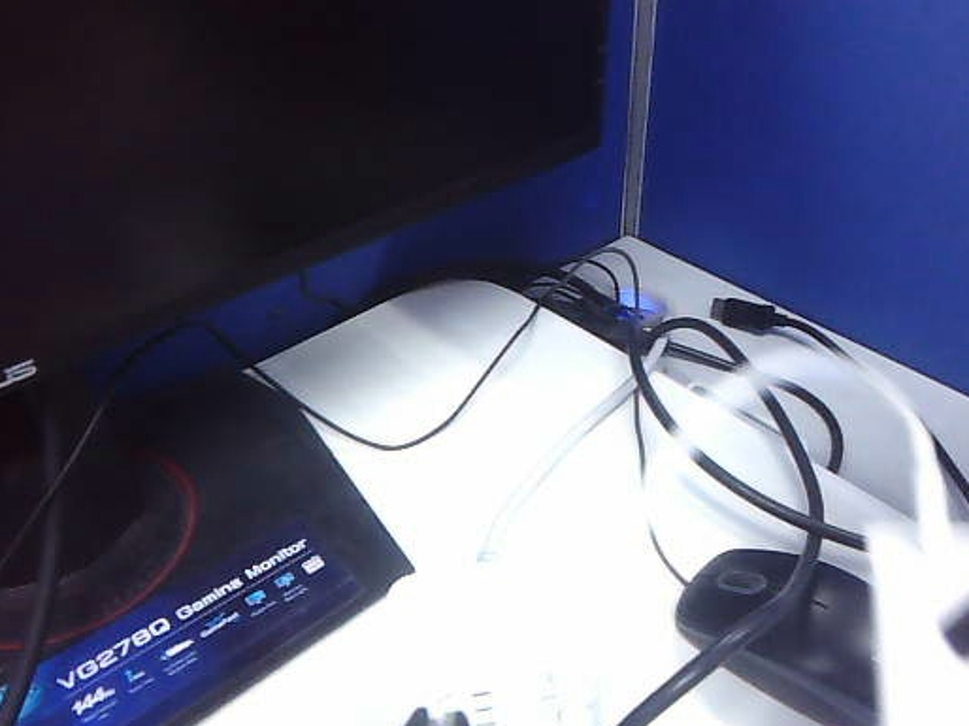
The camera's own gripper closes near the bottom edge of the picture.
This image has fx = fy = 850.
Ignoring sideways offset, the monitor stand at column 147, row 542 is ahead of the fingertips along the tool axis by 9.5 inches.
In the gripper's forward direction, the gap from the tips to the blue sticker at column 187, row 638 measures 7.6 inches.
The arm's lateral step to align the jaws with the blue sticker at column 187, row 638 is 5.2 inches to the left.
To center on the monitor stand at column 147, row 542, the arm must translate left.
